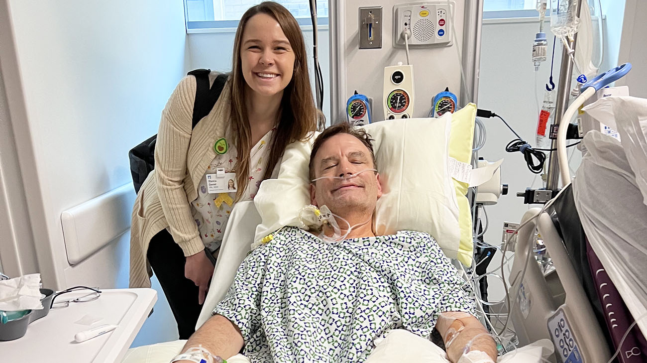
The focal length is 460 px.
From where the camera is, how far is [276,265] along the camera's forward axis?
1430 millimetres

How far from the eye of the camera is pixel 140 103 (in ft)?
7.47

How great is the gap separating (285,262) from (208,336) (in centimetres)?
33

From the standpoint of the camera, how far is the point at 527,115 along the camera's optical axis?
8.48 feet

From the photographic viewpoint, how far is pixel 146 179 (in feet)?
6.21

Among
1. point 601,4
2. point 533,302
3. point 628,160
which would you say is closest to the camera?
point 628,160

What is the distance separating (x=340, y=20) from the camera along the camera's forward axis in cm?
196

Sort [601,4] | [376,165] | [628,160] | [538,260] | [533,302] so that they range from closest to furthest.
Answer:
1. [628,160]
2. [533,302]
3. [538,260]
4. [376,165]
5. [601,4]

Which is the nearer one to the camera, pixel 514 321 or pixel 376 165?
pixel 514 321

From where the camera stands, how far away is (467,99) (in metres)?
2.01

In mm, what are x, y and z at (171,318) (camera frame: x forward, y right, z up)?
(2490, -826, -746)

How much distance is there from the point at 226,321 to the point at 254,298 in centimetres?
11

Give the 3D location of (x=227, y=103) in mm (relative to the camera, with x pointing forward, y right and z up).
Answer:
(1685, -354, 287)

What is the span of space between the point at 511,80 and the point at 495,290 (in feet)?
4.16

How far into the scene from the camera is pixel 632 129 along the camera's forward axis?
33.5 inches

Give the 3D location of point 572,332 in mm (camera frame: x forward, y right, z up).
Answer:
(956, 519, -316)

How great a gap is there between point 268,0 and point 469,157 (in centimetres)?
104

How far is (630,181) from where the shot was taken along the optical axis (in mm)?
880

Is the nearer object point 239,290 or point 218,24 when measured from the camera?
point 239,290

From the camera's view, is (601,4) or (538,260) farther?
(601,4)

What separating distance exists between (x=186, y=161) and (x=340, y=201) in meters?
0.60

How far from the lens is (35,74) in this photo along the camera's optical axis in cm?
146

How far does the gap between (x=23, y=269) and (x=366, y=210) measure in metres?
1.18
